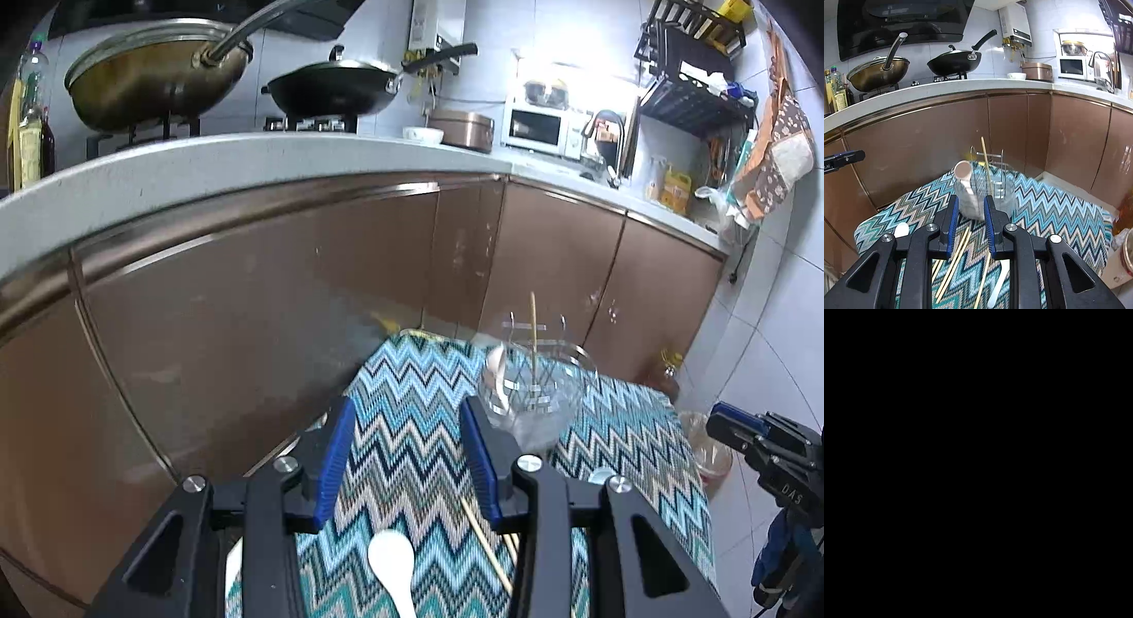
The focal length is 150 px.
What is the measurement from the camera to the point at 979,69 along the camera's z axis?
113.7cm

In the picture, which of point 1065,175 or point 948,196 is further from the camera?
point 1065,175

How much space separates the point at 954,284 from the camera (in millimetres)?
197

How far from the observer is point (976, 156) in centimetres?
65.9

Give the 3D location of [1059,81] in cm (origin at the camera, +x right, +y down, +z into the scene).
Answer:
(87.1, -78.5, 125.1)

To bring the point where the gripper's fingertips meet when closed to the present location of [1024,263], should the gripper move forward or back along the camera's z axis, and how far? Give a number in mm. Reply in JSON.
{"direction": "back", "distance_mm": 77}

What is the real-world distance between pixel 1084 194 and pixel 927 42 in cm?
163.4

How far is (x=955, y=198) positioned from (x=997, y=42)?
155.4 centimetres

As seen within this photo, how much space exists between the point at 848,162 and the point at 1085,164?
1.19m

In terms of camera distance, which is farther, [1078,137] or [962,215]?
[1078,137]

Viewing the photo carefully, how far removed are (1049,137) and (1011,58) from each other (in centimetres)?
93.5

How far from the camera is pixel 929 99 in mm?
450

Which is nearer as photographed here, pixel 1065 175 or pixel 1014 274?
pixel 1014 274

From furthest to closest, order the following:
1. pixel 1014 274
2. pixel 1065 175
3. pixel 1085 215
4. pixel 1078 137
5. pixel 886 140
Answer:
pixel 1065 175
pixel 1078 137
pixel 886 140
pixel 1085 215
pixel 1014 274

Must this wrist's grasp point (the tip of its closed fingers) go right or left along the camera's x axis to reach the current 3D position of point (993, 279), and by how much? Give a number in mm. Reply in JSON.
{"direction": "right", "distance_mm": 39}

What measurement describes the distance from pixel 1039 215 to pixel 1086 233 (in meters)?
0.15

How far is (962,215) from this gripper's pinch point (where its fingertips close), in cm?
27.5

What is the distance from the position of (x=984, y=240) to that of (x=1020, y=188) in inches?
8.72

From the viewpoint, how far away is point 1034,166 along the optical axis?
1043 millimetres

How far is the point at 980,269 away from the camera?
0.23m

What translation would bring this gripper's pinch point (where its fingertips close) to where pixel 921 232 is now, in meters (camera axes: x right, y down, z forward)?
(-0.025, 0.000, -0.058)

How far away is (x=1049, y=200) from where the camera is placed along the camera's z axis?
392mm

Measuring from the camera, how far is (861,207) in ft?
1.30

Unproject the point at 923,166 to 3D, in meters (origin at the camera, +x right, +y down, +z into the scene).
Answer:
(-0.204, 0.044, 0.520)

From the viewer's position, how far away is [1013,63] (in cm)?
132.4

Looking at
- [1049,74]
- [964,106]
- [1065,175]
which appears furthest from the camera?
[1049,74]

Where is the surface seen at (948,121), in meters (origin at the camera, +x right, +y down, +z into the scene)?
(-0.110, -0.121, 0.524)
